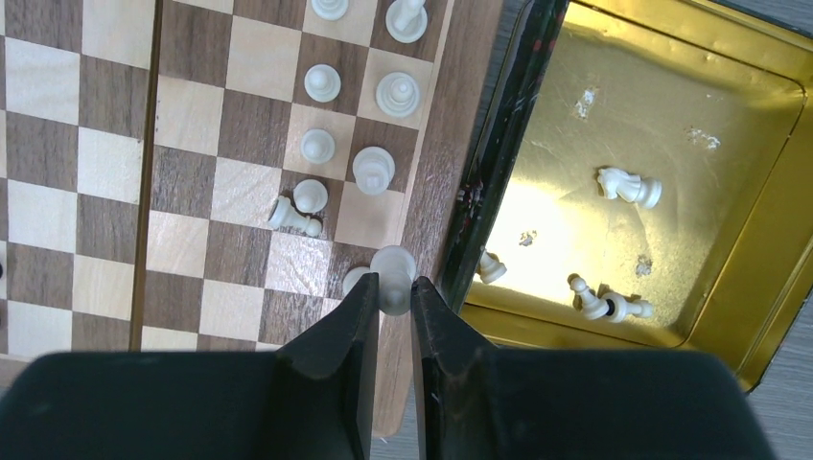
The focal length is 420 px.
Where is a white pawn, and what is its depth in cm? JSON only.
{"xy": [286, 218], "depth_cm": 18.7}
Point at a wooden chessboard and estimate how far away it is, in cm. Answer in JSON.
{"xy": [238, 283], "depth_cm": 20.7}
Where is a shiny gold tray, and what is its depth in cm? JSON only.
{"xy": [673, 104], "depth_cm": 22.3}
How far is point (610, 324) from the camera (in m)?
0.26
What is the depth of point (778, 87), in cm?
22.4
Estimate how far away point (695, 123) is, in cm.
22.6
